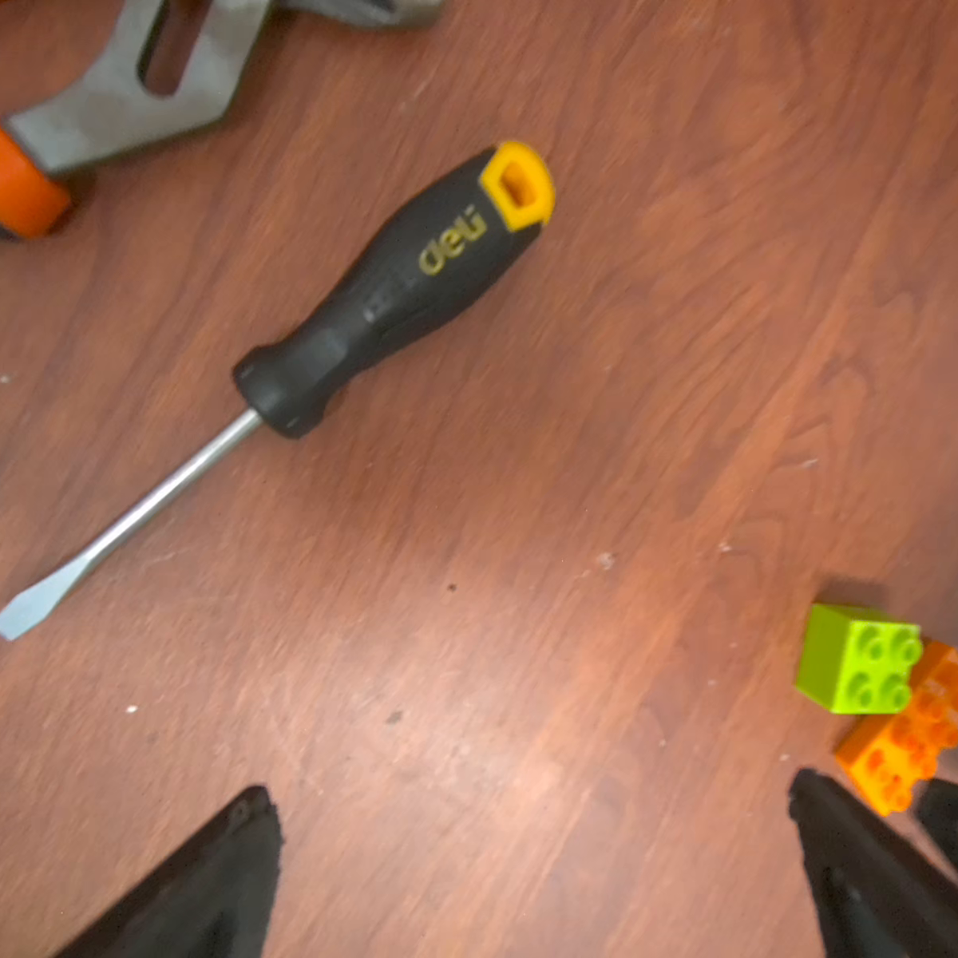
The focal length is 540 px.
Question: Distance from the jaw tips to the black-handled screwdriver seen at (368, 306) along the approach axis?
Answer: 7.0 cm

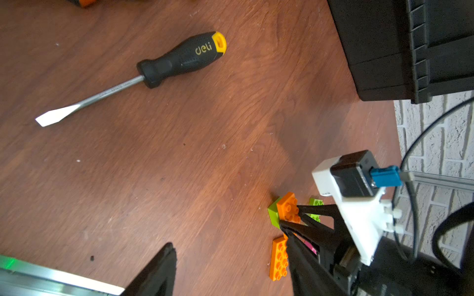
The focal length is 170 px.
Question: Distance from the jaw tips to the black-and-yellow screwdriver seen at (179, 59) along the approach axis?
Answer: 10.5 cm

